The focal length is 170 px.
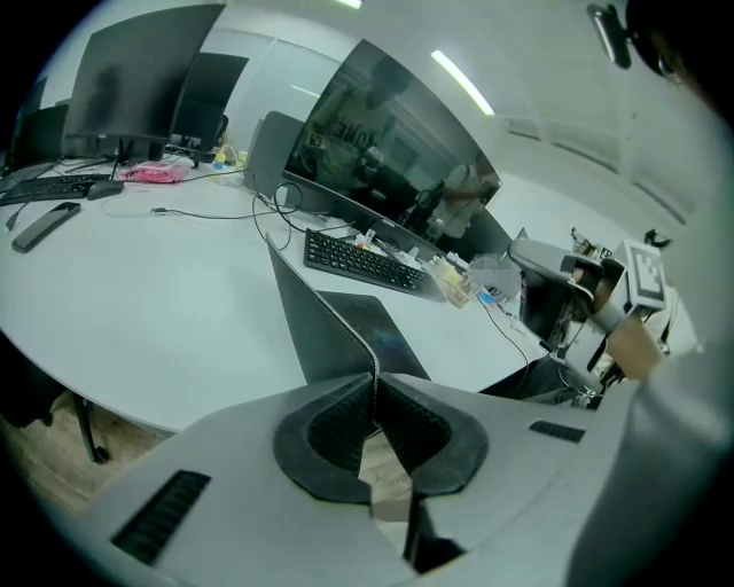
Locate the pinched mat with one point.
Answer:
[317,317]

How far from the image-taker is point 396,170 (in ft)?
1.24

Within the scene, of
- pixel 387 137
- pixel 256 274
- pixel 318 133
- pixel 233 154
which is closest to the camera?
pixel 256 274

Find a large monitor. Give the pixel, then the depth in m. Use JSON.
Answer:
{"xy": [390, 159], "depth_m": 0.357}

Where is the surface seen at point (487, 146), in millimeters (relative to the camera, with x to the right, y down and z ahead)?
(2350, -2883, 2421)

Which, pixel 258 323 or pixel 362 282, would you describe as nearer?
pixel 258 323

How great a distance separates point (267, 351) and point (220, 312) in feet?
0.23

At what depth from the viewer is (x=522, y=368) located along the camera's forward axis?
510 mm

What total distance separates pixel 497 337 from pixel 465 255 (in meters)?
0.65

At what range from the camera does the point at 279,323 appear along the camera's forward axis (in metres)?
0.19

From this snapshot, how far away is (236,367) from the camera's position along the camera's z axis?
0.422ft

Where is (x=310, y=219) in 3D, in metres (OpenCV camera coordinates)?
(-0.174, -0.212, 0.475)

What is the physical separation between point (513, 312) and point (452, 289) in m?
1.22

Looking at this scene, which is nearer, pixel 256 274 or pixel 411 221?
pixel 256 274

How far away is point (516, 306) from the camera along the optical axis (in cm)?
133.2

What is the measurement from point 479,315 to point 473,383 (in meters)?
0.44

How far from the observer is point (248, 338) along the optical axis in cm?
15.5

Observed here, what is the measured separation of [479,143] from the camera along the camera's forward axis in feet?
7.83

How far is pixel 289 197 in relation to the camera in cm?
46.2
